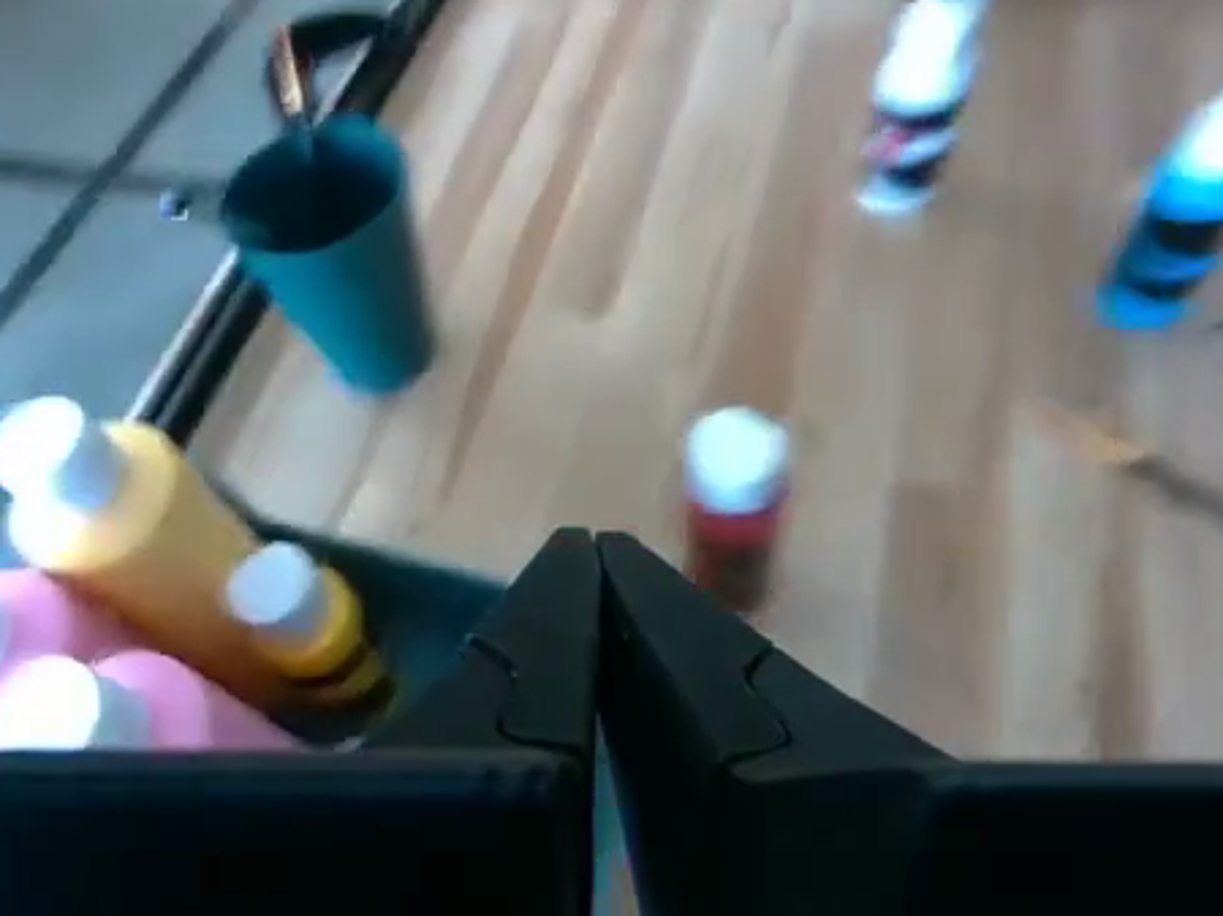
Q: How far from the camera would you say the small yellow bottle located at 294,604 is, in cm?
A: Somewhere near 26.0 cm.
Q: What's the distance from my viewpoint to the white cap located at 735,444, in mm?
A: 265 mm from the camera.
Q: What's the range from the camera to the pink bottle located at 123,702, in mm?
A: About 194 mm from the camera.
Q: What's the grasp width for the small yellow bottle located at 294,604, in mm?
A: I'd estimate 33 mm.
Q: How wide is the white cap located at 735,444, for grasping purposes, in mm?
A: 30 mm
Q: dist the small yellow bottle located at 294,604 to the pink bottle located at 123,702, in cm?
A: I'd say 7.0 cm.
